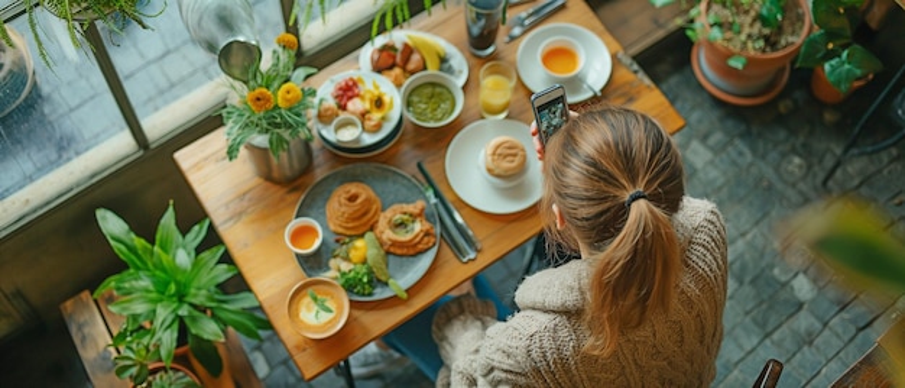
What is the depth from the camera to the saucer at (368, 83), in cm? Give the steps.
Edges: (314, 108), (402, 108)
Real size across the view: about 23.8 cm
Size in the image = 402 - 314 = 88 px
Focal length: about 860 px
Distance from the camera = focal length * real size / size in the image = 860 * 23.8 / 88 = 232.6 cm
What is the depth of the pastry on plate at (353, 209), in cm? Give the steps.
Edges: (325, 209), (381, 209)
Real size across the view: about 14.4 cm
Size in the image = 381 - 325 = 56 px
Distance from the camera = focal length * real size / size in the image = 860 * 14.4 / 56 = 221.1 cm
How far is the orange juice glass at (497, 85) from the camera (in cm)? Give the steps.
Edges: (498, 60), (497, 118)
Real size across the view: about 16.1 cm
Size in the image = sqrt((498 - 497)^2 + (118 - 60)^2) = 58 px
Distance from the camera = focal length * real size / size in the image = 860 * 16.1 / 58 = 238.7 cm
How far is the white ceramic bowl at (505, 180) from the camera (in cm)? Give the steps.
Edges: (477, 164), (525, 176)
Real size across the view: about 13.2 cm
Size in the image = sqrt((525 - 477)^2 + (176 - 164)^2) = 49 px
Distance from the camera = focal length * real size / size in the image = 860 * 13.2 / 49 = 231.7 cm
